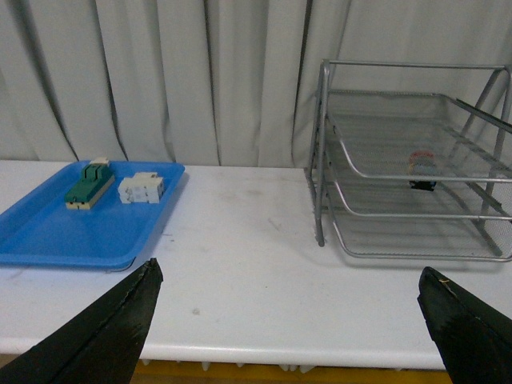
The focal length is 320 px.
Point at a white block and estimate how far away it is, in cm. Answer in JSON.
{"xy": [142, 190], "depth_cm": 60.5}
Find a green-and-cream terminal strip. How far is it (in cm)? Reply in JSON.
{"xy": [89, 184], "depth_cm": 62.6}
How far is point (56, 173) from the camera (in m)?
0.66
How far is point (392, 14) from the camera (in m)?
0.57
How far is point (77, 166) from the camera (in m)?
0.71
